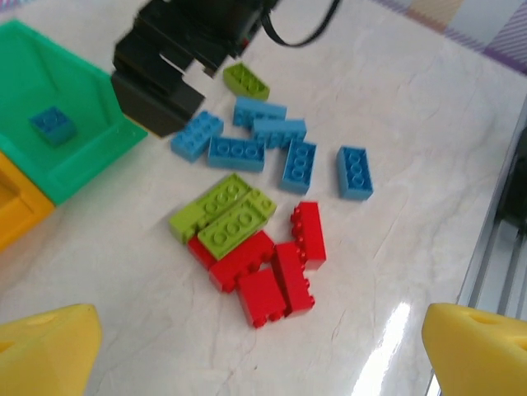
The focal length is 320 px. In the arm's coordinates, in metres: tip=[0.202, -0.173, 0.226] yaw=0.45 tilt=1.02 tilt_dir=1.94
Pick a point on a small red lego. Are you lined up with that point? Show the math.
Small red lego: pixel (306, 231)
Where the gripper would land if it went straight down: (227, 375)
Offset right in the picture ≈ 0.070 m
Offset up in the picture ≈ 0.123 m
Picture right, in the arm's axes = (cos(yaw), sin(yaw)) = (cos(0.45), sin(0.45)) = (0.900, 0.435)
Picture up, in the arm's axes = (-sin(yaw), cos(yaw)) = (-0.435, 0.900)
Move = offset right · picture right + offset up · picture up = 0.070 · (0.900, 0.435) + 0.123 · (-0.435, 0.900) = (0.009, 0.141) m
Goal = tip + move = (0.202, -0.173) + (0.009, 0.141) = (0.211, -0.032) m
Length of the move = √(0.009² + 0.141²) = 0.141 m
Lined up (within 0.02 m)? 0.141 ≥ 0.02, so no
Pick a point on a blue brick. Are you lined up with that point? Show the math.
Blue brick: pixel (356, 185)
Where the gripper would land if it went straight down: (227, 375)
Offset right in the picture ≈ 0.137 m
Offset up in the picture ≈ 0.189 m
Picture right, in the arm's axes = (cos(yaw), sin(yaw)) = (cos(0.45), sin(0.45)) = (0.900, 0.435)
Picture up, in the arm's axes = (-sin(yaw), cos(yaw)) = (-0.435, 0.900)
Move = offset right · picture right + offset up · picture up = 0.137 · (0.900, 0.435) + 0.189 · (-0.435, 0.900) = (0.041, 0.230) m
Goal = tip + move = (0.202, -0.173) + (0.041, 0.230) = (0.243, 0.057) m
Length of the move = √(0.041² + 0.230²) = 0.234 m
Lined up (within 0.02 m)? 0.234 ≥ 0.02, so no
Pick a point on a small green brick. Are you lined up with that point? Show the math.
Small green brick: pixel (242, 82)
Where the gripper would land if it went straight down: (227, 375)
Offset right in the picture ≈ 0.004 m
Offset up in the picture ≈ 0.342 m
Picture right, in the arm's axes = (cos(yaw), sin(yaw)) = (cos(0.45), sin(0.45)) = (0.900, 0.435)
Picture up, in the arm's axes = (-sin(yaw), cos(yaw)) = (-0.435, 0.900)
Move = offset right · picture right + offset up · picture up = 0.004 · (0.900, 0.435) + 0.342 · (-0.435, 0.900) = (-0.145, 0.310) m
Goal = tip + move = (0.202, -0.173) + (-0.145, 0.310) = (0.057, 0.137) m
Length of the move = √((-0.145)² + 0.310²) = 0.342 m
Lined up (within 0.02 m)? 0.342 ≥ 0.02, so no
